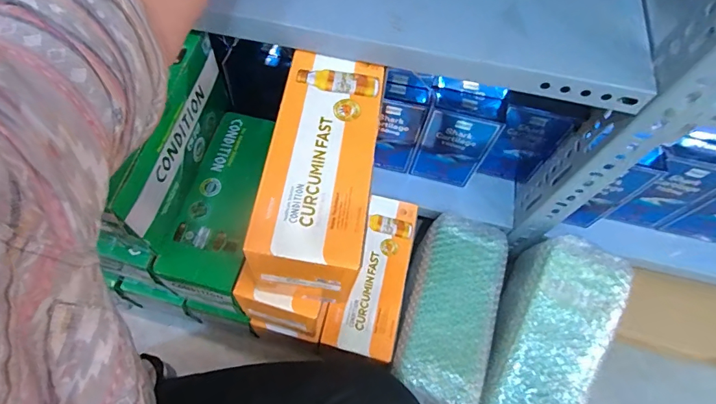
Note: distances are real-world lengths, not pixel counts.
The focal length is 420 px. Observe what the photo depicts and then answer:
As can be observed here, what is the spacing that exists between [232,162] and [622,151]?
43.0 centimetres

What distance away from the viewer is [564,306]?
21.73 inches

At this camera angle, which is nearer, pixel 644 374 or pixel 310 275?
pixel 310 275

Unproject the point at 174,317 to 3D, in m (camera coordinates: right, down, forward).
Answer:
(-0.297, 0.185, 0.657)

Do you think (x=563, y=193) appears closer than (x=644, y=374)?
Yes

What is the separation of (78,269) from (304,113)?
0.736 ft

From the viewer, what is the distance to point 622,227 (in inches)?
26.44

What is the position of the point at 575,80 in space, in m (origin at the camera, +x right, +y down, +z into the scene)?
(0.194, -0.110, 0.392)

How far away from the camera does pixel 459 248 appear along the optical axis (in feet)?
1.996

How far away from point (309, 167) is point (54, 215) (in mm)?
195

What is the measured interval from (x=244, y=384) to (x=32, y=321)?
0.962 ft

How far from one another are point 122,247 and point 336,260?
264mm

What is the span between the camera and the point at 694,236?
26.47 inches

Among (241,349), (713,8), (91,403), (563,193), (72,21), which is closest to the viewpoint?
(72,21)

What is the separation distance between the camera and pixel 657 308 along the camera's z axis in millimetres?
674

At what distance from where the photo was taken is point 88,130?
0.227 m

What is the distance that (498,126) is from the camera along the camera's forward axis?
1.772 ft

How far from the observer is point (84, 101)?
222mm

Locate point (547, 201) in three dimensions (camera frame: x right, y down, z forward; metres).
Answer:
(0.241, -0.003, 0.566)

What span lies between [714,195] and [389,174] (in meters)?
0.414

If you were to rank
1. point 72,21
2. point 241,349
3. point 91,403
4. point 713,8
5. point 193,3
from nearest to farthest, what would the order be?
point 72,21, point 91,403, point 193,3, point 713,8, point 241,349

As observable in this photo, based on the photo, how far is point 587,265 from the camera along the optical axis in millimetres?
558

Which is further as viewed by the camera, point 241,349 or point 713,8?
point 241,349
